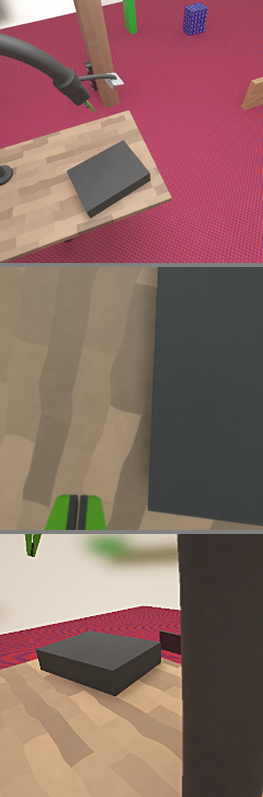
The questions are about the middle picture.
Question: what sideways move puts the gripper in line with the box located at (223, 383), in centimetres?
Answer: 10.1 cm right.

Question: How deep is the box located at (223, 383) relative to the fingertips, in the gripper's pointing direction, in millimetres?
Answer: Around 171 mm.

